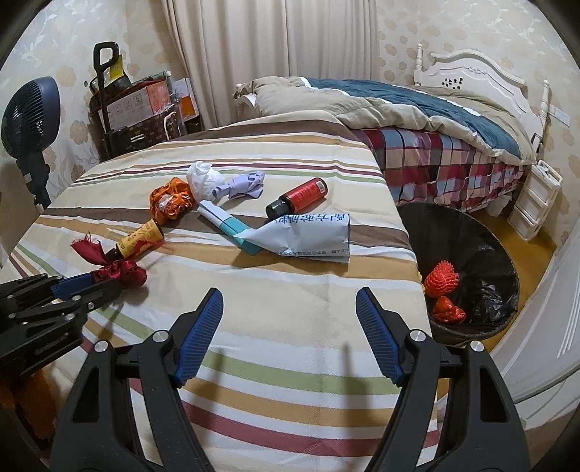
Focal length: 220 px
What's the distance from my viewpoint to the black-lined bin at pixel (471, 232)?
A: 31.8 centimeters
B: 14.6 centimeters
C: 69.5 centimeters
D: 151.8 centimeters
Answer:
A
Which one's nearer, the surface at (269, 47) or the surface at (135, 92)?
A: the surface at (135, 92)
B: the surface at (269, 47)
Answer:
A
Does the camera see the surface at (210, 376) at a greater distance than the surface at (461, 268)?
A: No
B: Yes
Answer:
A
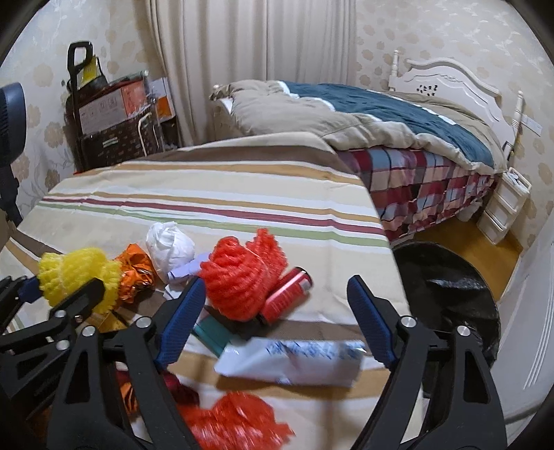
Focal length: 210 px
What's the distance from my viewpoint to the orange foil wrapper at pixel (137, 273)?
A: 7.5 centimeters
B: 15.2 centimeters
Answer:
B
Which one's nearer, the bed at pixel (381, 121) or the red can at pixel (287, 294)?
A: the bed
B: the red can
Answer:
B
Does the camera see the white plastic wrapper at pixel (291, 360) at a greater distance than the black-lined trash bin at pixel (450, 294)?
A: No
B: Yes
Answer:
A
